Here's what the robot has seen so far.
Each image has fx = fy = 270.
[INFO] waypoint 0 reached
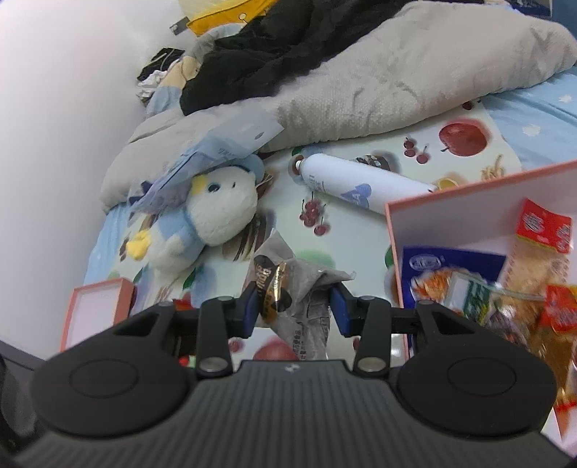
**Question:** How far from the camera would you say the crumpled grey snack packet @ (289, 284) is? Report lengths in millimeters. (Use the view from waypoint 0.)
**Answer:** Approximately 127 mm.

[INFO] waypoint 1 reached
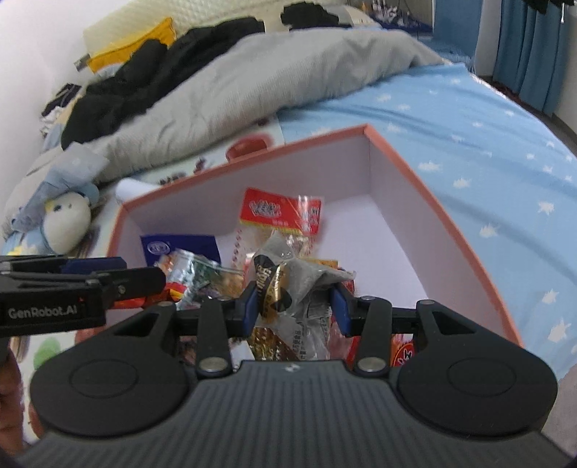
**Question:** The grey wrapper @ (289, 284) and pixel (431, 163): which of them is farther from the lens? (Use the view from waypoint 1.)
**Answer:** Pixel (431, 163), I'd say.

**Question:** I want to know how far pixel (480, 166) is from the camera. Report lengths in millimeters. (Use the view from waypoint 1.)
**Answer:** Estimated at 349 mm.

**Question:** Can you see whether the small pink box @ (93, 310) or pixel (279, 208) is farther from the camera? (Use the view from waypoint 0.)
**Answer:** The small pink box @ (93, 310) is the more distant one.

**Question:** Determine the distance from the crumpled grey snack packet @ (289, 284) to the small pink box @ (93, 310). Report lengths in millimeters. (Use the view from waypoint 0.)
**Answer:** Estimated: 656 mm.

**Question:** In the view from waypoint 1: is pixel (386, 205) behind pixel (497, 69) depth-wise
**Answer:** no

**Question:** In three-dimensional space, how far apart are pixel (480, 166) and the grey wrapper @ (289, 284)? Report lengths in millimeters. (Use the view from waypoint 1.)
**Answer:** The distance is about 406 mm.

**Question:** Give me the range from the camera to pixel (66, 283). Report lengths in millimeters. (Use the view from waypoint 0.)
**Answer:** Pixel (66, 283) sits about 890 mm away.

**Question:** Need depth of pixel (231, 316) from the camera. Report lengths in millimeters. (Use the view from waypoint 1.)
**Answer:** Estimated at 93 mm.

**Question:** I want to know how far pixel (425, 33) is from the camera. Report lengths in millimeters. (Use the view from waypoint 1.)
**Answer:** About 1144 mm.

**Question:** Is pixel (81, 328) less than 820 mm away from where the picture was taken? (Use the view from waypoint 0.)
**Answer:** yes

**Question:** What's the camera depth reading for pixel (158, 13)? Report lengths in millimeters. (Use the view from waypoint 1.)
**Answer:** About 1100 mm.

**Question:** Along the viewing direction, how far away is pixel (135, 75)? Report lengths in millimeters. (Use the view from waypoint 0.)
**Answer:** Approximately 1384 mm.

